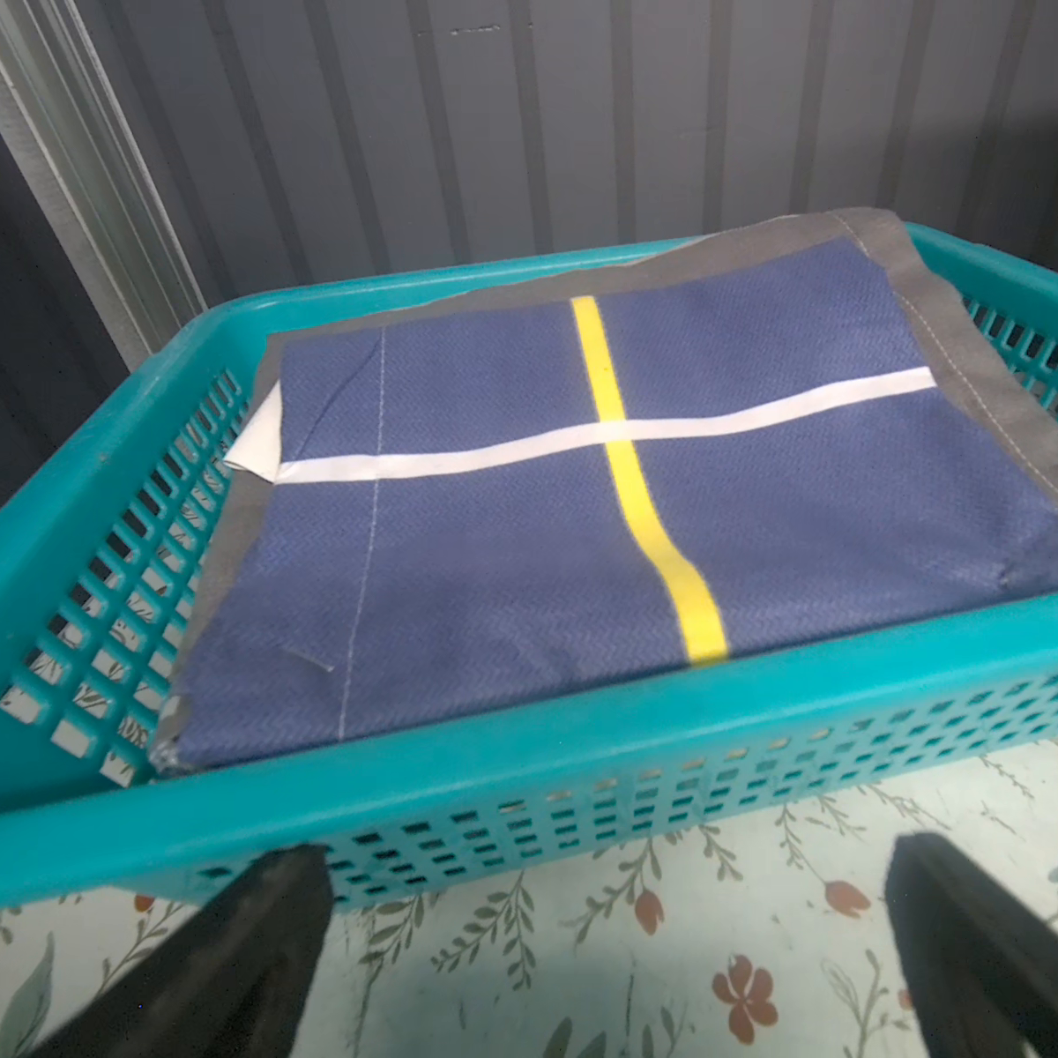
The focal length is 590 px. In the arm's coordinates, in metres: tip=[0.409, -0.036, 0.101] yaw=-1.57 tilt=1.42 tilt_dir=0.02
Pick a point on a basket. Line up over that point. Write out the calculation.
Basket: pixel (671, 724)
Where the gripper would land: (630, 1046)
Error right in the image ≈ 0.013 m
Error up in the image ≈ 0.017 m
Image right, in the arm's axes = (cos(yaw), sin(yaw)) = (cos(-1.57), sin(-1.57)) = (0.001, -1.000)
Image up, in the arm's axes = (-sin(yaw), cos(yaw)) = (1.000, 0.001)
Move = error right · image right + error up · image up = 0.013 · (0.001, -1.000) + 0.017 · (1.000, 0.001) = (0.017, -0.013) m
Goal = tip + move = (0.409, -0.036) + (0.017, -0.013) = (0.426, -0.049) m
Distance to move = √(0.017² + (-0.013)²) = 0.021 m
Lined up before moving (within 0.02 m)? 0.021 ≥ 0.02, so no
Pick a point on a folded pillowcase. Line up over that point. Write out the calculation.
Folded pillowcase: pixel (581, 477)
Where the gripper would land: (630, 1046)
Error right in the image ≈ -0.006 m
Error up in the image ≈ 0.102 m
Image right, in the arm's axes = (cos(yaw), sin(yaw)) = (cos(-1.57), sin(-1.57)) = (0.001, -1.000)
Image up, in the arm's axes = (-sin(yaw), cos(yaw)) = (1.000, 0.001)
Move = error right · image right + error up · image up = -0.006 · (0.001, -1.000) + 0.102 · (1.000, 0.001) = (0.102, 0.006) m
Goal = tip + move = (0.409, -0.036) + (0.102, 0.006) = (0.511, -0.030) m
Distance to move = √(0.102² + 0.006²) = 0.102 m
Lined up before moving (within 0.02 m)? 0.102 ≥ 0.02, so no
